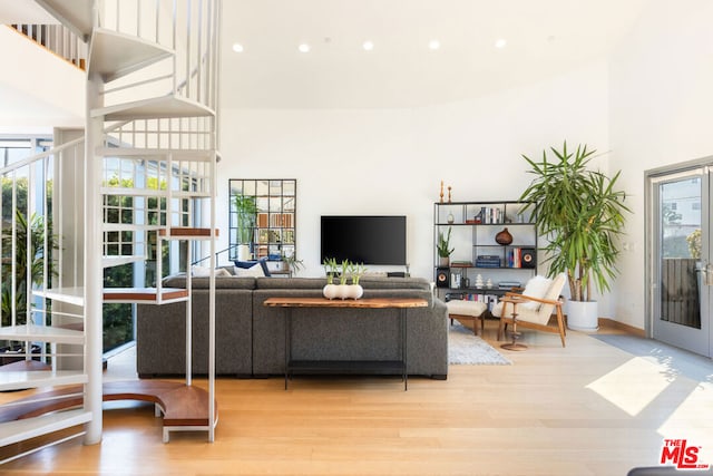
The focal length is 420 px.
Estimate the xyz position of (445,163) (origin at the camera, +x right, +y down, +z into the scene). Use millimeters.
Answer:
(1414, -1192, 6668)

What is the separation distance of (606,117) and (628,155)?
824 millimetres

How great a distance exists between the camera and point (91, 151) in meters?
2.50

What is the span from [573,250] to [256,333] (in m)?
4.09

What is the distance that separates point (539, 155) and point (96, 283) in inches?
235

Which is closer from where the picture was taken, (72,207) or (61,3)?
(61,3)

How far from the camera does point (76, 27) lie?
2496mm

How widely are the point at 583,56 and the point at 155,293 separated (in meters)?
6.22

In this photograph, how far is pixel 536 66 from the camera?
5988mm

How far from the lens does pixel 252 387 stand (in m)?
3.37

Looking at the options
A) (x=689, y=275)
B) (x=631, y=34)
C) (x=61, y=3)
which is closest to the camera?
(x=61, y=3)

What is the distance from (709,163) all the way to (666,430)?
310 cm

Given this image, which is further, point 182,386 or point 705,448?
point 182,386

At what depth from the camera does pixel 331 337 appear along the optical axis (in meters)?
3.55

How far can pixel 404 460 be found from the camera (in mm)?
2240

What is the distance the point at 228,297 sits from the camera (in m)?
3.57

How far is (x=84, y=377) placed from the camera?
245 cm

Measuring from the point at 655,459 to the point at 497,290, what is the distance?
3.91 m

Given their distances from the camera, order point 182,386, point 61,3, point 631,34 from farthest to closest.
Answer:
point 631,34, point 182,386, point 61,3

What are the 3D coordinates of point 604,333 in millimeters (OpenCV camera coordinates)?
(3211, 1241, 5410)

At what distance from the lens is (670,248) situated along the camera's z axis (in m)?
4.94

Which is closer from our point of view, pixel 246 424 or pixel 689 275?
pixel 246 424

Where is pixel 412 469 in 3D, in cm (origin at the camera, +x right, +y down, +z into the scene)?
(29, 120, 215)
